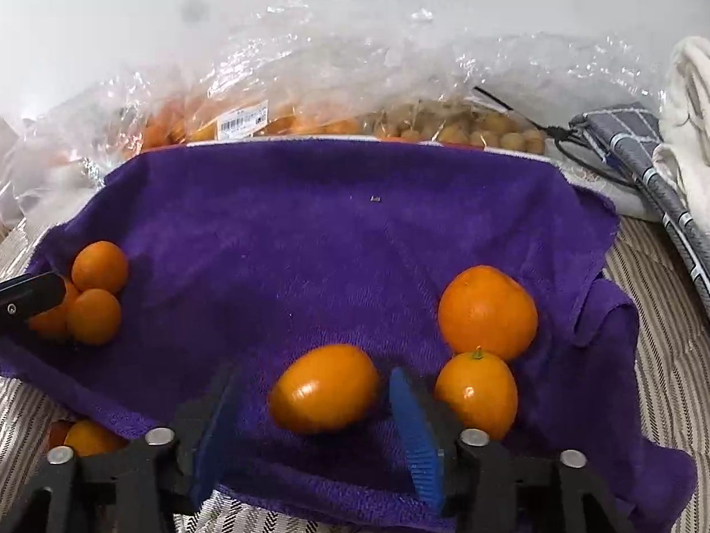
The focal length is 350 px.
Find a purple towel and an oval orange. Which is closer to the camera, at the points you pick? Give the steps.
Purple towel: at (339, 246), depth ≈ 19.9 cm
Oval orange: at (324, 388), depth ≈ 11.3 cm
Comparison: 11.3 < 19.9
Closer: oval orange
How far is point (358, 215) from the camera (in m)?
0.215
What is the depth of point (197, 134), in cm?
31.4
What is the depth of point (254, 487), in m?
0.091
